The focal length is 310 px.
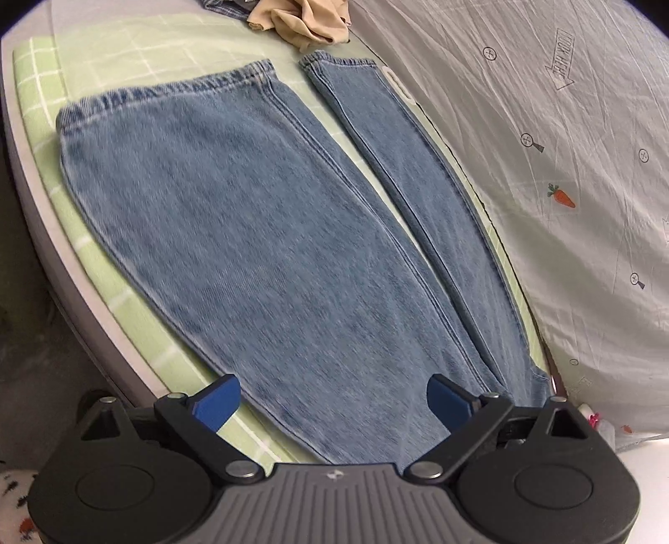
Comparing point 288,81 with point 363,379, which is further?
point 288,81

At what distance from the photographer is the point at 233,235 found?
6.96 inches

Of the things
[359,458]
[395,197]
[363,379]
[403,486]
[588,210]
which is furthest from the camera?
[588,210]

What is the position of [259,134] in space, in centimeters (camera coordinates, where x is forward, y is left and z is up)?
(20.6, 5.7, 12.8)

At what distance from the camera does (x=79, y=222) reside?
0.374ft

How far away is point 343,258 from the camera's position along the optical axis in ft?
0.771

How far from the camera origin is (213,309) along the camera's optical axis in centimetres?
15.7

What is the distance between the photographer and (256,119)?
213mm

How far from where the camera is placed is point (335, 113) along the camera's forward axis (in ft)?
0.968

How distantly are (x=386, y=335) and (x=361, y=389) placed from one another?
5.3cm

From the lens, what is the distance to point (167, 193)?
5.99 inches

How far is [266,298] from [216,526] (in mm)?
147

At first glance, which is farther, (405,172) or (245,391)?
(405,172)

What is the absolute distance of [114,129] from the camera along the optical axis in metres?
0.127

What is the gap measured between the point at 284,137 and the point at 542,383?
649 mm

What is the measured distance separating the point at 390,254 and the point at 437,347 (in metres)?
0.104

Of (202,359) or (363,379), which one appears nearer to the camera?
(202,359)

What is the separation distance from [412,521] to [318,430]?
14.3 cm

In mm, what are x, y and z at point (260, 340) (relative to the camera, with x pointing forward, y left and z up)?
(173, 42, -21)

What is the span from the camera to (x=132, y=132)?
5.42 inches

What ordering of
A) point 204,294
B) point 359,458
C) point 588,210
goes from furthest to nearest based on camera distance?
point 588,210, point 359,458, point 204,294

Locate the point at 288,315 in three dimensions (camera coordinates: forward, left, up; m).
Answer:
(0.190, 0.028, -0.008)

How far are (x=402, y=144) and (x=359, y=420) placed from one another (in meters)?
0.349
